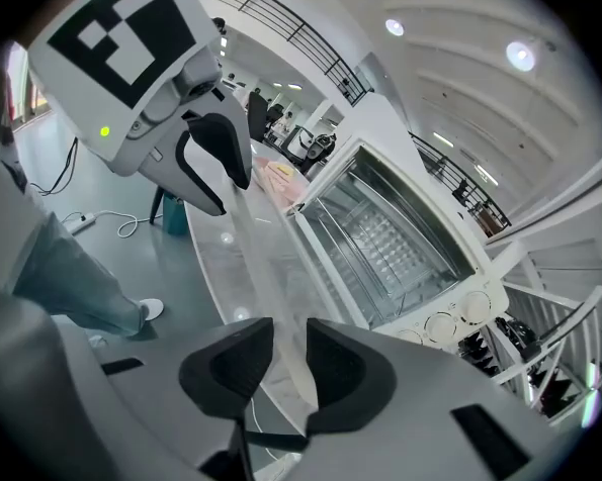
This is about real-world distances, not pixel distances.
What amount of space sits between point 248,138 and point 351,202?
0.392 m

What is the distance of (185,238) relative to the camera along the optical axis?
907mm

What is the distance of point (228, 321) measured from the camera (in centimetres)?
15.1

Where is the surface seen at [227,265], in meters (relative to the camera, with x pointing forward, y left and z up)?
(0.196, 0.102, -0.034)

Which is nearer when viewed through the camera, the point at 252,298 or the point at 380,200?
the point at 252,298

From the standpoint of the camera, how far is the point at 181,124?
0.251ft

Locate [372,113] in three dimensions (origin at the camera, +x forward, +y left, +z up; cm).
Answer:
(332.2, -201.8, 349.4)

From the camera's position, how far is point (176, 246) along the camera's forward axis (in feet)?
2.740

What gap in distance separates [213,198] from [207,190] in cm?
1.1

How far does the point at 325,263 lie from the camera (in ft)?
1.078

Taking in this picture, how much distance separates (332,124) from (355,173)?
5.473 metres

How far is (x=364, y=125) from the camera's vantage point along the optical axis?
346.3 centimetres

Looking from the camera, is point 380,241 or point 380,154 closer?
point 380,154

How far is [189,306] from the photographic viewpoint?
688 millimetres

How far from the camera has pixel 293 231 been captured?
0.364 metres

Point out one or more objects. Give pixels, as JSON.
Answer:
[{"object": "control knobs", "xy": [441, 326]}]

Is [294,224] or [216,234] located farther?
[294,224]

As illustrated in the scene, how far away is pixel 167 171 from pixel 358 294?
1.288ft
